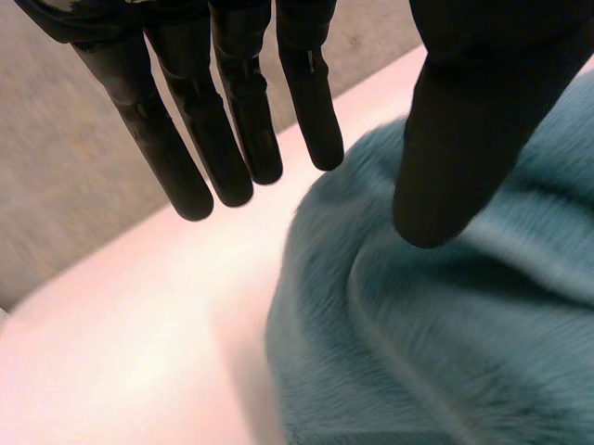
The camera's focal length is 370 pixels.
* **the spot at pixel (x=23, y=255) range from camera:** 23.0 in.
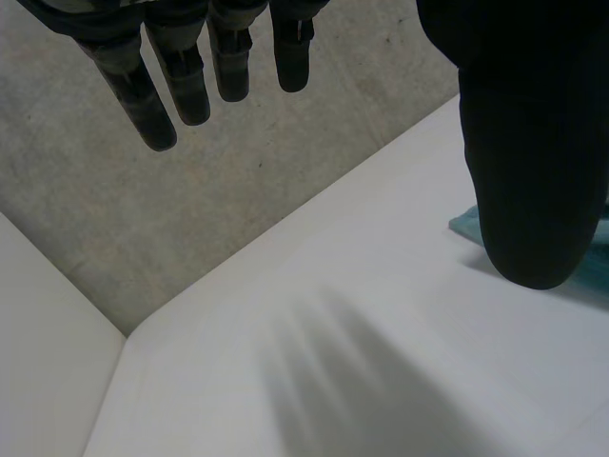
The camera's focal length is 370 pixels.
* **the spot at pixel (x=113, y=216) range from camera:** 23.3 in.
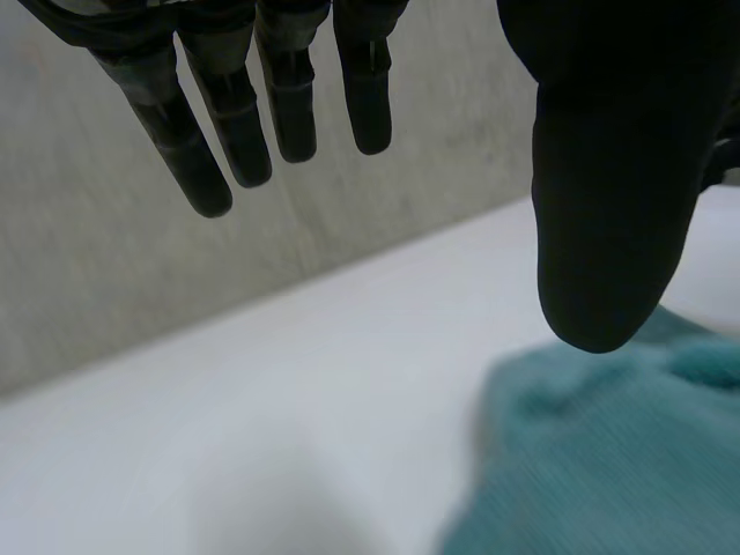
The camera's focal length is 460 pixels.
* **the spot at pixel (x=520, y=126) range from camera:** 35.1 in.
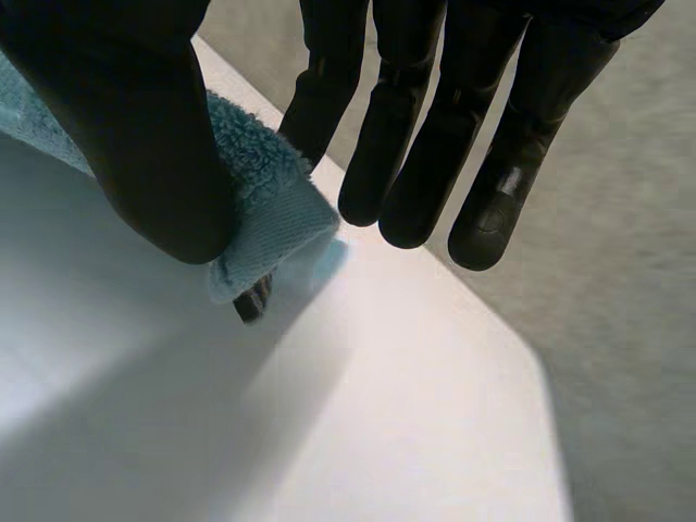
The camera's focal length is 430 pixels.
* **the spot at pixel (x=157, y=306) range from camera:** 10.0 in.
